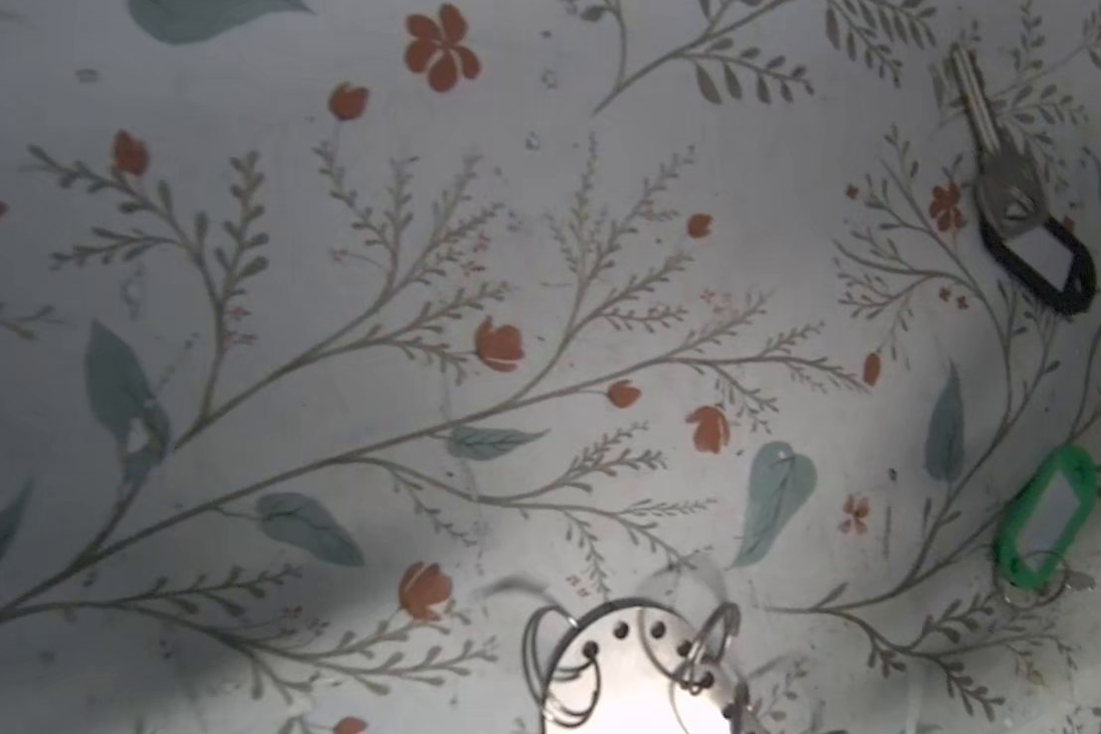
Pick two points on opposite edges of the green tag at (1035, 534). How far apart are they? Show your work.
Physical span ≈ 4.8 cm
Edges: (1010, 583), (1082, 449)
Span in pixels = √((1082 − 1010)² + (583 − 449)²) = 152 px
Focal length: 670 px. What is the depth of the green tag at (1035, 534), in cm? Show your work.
Distance = focal length × physical span / span in pixels = 670 × 4.8 / 152 = 21.2 cm
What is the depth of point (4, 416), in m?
0.121
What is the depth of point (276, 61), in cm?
13.5
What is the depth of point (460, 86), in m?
0.147
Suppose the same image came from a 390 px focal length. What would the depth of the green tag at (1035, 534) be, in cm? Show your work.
Distance = focal length × physical span / span in pixels = 390 × 4.8 / 152 = 12.3 cm
